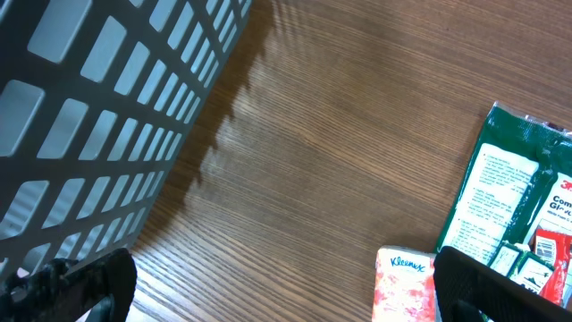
the red packet at (552, 241) left-right relation to gripper: Right
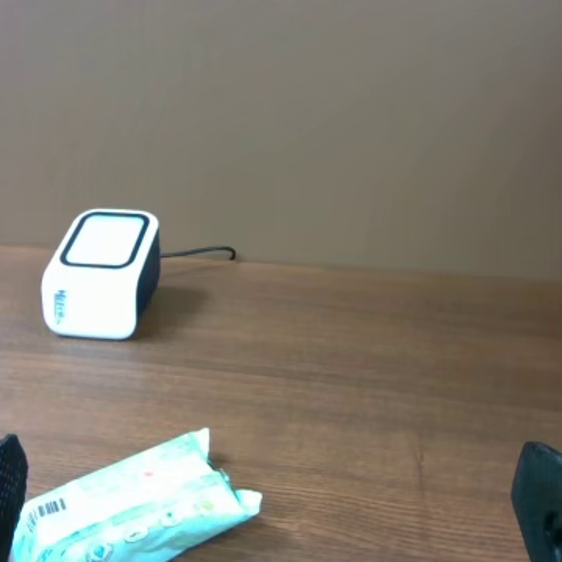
the white barcode scanner left-right relation to gripper: Left
